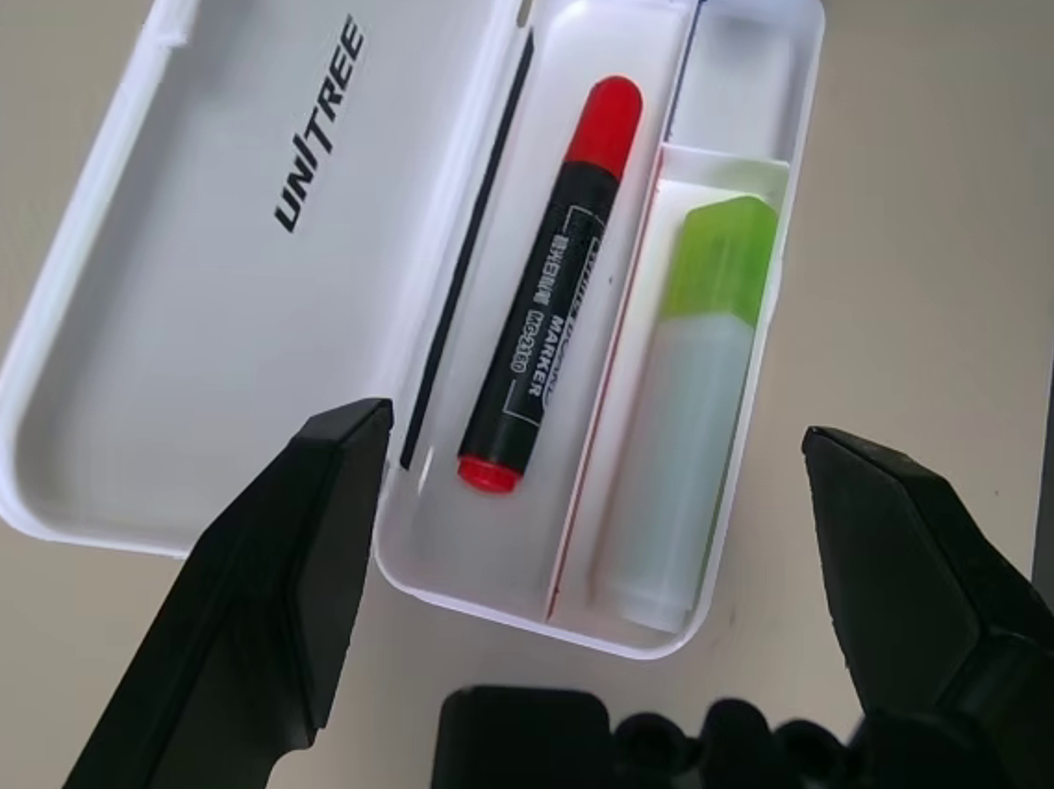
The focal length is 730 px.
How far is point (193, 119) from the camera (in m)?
0.140
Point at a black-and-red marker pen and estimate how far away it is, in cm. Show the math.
Position in the image: (527, 362)
Opposite edges: (525, 274), (583, 294)
Size in the image = √((583 - 525)² + (294 - 274)²) = 61 px
True size ≈ 1.6 cm
Distance from the camera = focal length × true size / size in the image = 730 × 1.6 / 61 = 19.1 cm
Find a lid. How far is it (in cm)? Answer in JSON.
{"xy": [243, 280], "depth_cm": 15.5}
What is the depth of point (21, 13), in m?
0.264
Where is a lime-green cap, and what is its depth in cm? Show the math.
Position in the image: (725, 241)
Opposite edges: (677, 250), (768, 269)
Size in the image = √((768 - 677)² + (269 - 250)²) = 93 px
True size ≈ 2.5 cm
Distance from the camera = focal length × true size / size in the image = 730 × 2.5 / 93 = 19.6 cm
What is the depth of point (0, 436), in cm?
11.6
